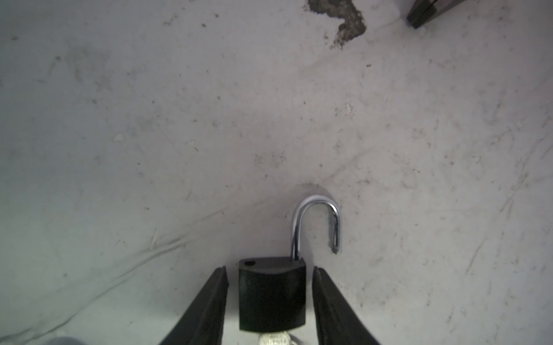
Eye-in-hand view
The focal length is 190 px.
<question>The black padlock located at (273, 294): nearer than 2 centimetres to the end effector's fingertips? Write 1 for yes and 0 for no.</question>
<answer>1</answer>
